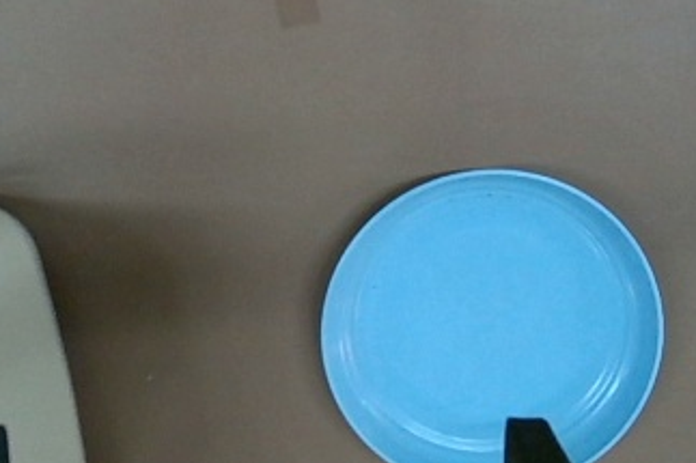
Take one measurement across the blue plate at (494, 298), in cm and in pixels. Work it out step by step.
True size ≈ 19.8 cm
Edges: (327, 377), (653, 279)
Apparent size = √((653 - 327)² + (377 - 279)²) = 340 px
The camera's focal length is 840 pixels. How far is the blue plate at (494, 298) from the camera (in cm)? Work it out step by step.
Distance = focal length · true size / apparent size = 840 · 19.8 / 340 = 48.9 cm
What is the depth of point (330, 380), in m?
0.492
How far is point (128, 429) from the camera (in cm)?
52.6
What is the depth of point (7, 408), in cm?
42.0
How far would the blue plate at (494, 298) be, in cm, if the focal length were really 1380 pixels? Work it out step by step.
Distance = focal length · true size / apparent size = 1380 · 19.8 / 340 = 80.4 cm
